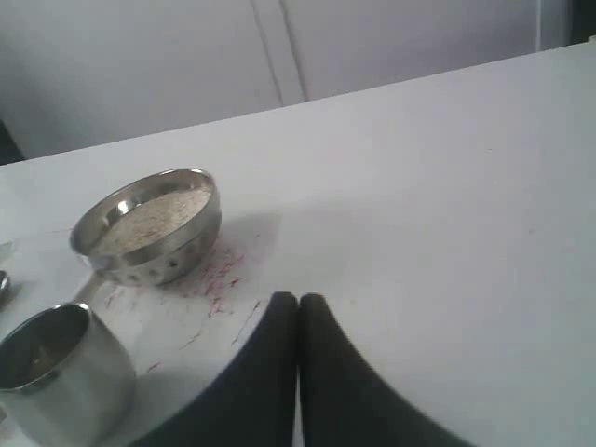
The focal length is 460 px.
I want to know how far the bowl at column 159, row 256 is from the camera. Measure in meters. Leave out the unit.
0.387
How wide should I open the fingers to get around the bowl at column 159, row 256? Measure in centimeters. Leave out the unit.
12.5
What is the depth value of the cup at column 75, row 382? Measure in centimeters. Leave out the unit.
27.9
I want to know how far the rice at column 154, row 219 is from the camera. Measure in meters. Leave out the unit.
0.448
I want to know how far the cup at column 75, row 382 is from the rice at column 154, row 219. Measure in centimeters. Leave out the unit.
19.3
